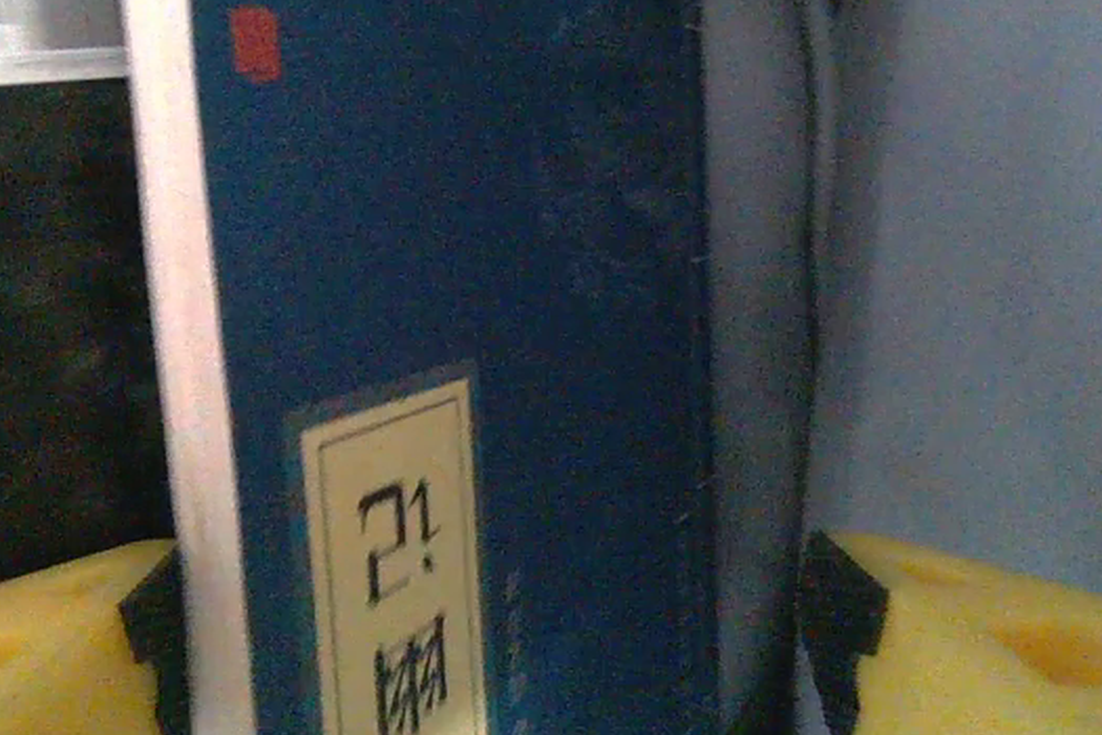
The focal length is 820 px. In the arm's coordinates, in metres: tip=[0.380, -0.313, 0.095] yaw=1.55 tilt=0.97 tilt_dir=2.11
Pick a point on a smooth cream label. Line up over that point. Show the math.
Smooth cream label: at (391, 513)
Going straight down, the gripper lands at: (453, 558)
Offset right in the image ≈ -0.010 m
Offset up in the image ≈ 0.008 m
Image right, in the arm's axes = (cos(yaw), sin(yaw)) = (cos(1.55), sin(1.55)) = (0.021, 1.000)
Image up, in the arm's axes = (-sin(yaw), cos(yaw)) = (-1.000, 0.021)
Move = offset right × image right + offset up × image up = -0.010 × (0.021, 1.000) + 0.008 × (-1.000, 0.021) = (-0.008, -0.010) m
Target = tip + move = (0.380, -0.313) + (-0.008, -0.010) = (0.372, -0.323) m
Distance to move = √((-0.008)² + (-0.010)²) = 0.013 m
Already lined up (within 0.02 m)? 0.013 < 0.02, so yes
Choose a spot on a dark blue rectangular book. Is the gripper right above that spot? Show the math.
Dark blue rectangular book: at (414, 61)
Going straight down, the gripper lands at: (453, 558)
Offset right in the image ≈ -0.006 m
Offset up in the image ≈ 0.059 m
Image right, in the arm's axes = (cos(yaw), sin(yaw)) = (cos(1.55), sin(1.55)) = (0.021, 1.000)
Image up, in the arm's axes = (-sin(yaw), cos(yaw)) = (-1.000, 0.021)
Move = offset right × image right + offset up × image up = -0.006 × (0.021, 1.000) + 0.059 × (-1.000, 0.021) = (-0.059, -0.005) m
Target = tip + move = (0.380, -0.313) + (-0.059, -0.005) = (0.321, -0.318) m
Distance to move = √((-0.059)² + (-0.005)²) = 0.059 m
Lined up (within 0.02 m)? 0.059 ≥ 0.02, so no
